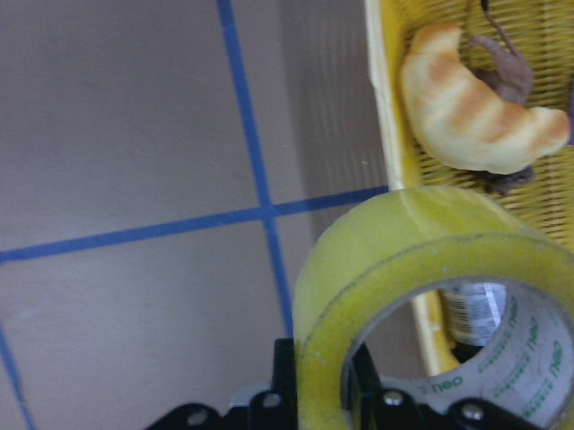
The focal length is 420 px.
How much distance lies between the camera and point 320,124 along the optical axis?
0.33 m

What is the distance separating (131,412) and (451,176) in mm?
345

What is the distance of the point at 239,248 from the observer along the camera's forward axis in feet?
1.13

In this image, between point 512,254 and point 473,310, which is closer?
point 512,254

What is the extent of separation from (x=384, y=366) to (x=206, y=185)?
223mm

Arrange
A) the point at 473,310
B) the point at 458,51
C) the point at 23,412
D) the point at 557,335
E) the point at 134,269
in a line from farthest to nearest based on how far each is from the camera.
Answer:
1. the point at 23,412
2. the point at 134,269
3. the point at 458,51
4. the point at 473,310
5. the point at 557,335

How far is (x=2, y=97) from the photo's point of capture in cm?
31.1

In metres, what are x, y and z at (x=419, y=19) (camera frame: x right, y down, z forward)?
(0.097, -0.146, 0.311)

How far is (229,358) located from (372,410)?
277 millimetres

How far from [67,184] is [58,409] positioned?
0.20m

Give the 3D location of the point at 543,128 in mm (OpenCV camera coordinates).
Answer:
(177, -60, 289)

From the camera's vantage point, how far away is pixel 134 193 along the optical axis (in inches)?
13.04

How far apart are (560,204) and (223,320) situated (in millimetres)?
296

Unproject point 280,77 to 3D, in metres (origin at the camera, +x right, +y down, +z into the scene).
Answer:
(-0.007, -0.104, 0.316)

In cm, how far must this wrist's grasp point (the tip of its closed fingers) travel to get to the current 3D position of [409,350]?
24.1

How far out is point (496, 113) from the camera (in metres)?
0.29

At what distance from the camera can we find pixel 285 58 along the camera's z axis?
12.34 inches

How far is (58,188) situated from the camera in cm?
32.8

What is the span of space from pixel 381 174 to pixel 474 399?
24.3 cm

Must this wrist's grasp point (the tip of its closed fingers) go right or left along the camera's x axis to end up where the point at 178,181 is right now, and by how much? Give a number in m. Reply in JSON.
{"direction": "left", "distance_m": 0.100}

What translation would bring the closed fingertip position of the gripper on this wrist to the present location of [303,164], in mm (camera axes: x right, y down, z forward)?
(0, -98, 171)

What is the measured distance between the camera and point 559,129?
0.29 meters

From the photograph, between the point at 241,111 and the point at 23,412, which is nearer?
the point at 241,111

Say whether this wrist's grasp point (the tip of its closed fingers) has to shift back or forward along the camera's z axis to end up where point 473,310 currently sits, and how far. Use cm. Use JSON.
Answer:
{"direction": "forward", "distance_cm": 13.5}

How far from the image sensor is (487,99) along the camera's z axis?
0.29m

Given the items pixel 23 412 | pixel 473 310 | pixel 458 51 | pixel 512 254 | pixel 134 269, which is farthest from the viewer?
pixel 23 412
